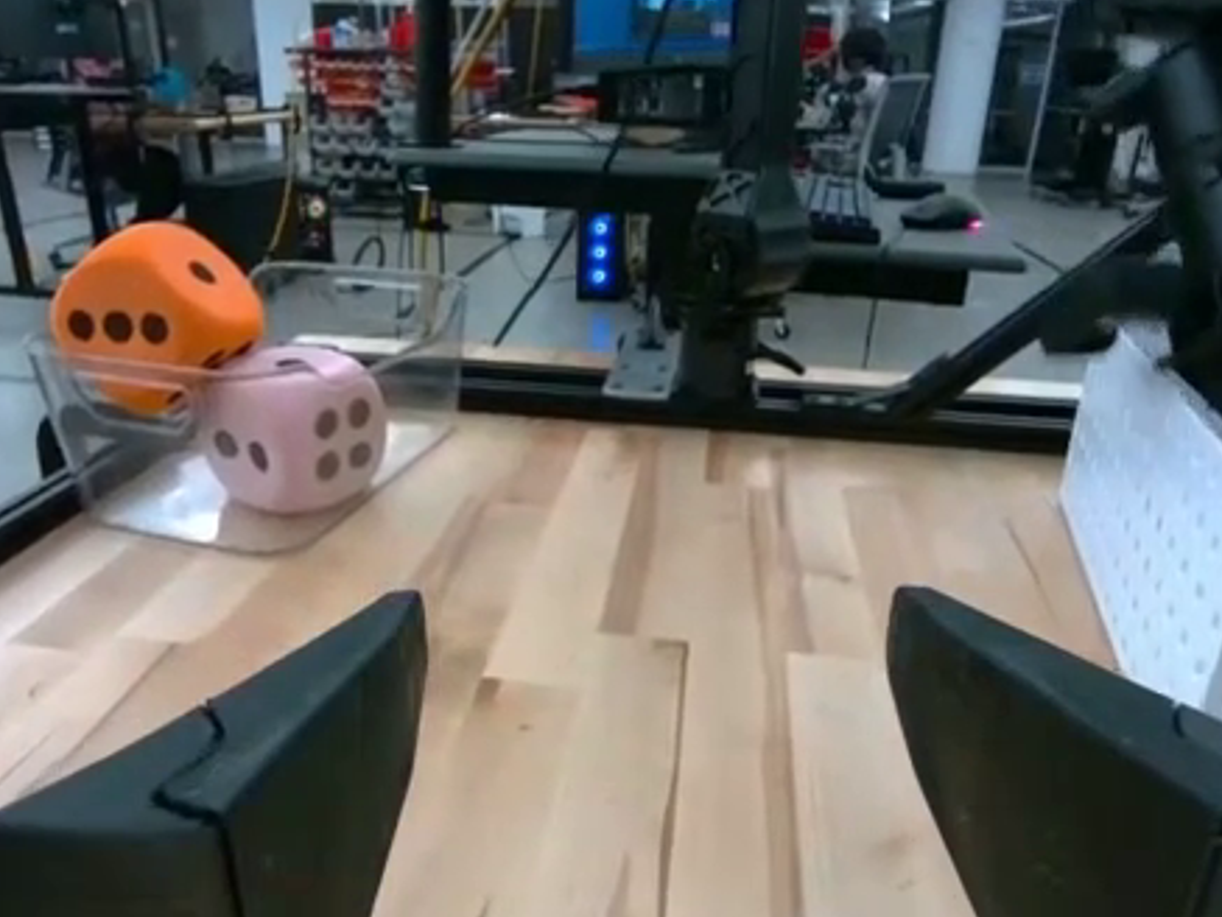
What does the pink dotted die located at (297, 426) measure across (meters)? 0.105 m
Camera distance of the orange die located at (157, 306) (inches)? 18.8 in
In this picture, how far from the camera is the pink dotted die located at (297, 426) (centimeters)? 50.2 cm
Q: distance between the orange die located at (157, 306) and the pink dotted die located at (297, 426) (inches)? 3.7 in
